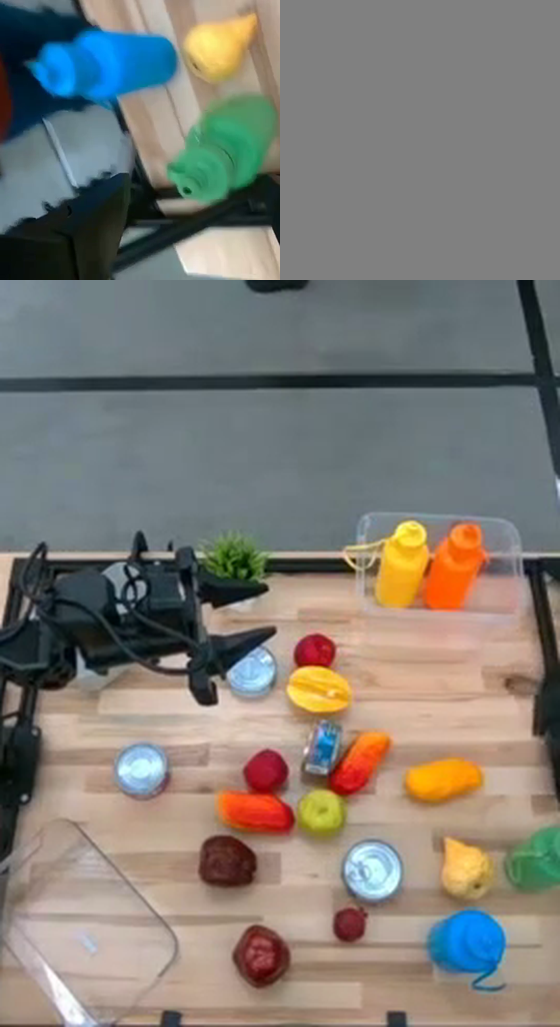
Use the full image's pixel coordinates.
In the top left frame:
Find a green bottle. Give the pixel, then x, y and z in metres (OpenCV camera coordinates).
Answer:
[227,152], at (0.066, 0.009, 0.184)

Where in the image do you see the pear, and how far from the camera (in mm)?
(219,48), 261 mm

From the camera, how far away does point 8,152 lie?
2266 mm

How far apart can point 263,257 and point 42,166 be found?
1938 mm

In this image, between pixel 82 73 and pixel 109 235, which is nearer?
pixel 109 235

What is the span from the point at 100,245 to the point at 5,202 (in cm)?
271.1

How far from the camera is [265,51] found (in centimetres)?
29.1

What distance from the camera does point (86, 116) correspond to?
5.404 feet

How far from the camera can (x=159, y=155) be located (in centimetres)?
43.8

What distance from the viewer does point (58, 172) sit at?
1978 mm

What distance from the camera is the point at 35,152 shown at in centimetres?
206.2

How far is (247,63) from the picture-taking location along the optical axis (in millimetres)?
307

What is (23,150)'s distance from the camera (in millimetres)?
2142

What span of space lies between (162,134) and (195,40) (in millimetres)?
179

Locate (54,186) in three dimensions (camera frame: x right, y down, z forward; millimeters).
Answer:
(-655, 365, 2056)

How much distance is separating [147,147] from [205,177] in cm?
27.3

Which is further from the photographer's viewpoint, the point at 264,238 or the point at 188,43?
the point at 264,238

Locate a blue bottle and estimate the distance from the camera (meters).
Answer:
(107,62), 0.257 meters

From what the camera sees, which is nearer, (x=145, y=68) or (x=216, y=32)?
(x=216, y=32)

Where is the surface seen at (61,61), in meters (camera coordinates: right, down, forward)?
(-0.069, -0.070, 0.234)
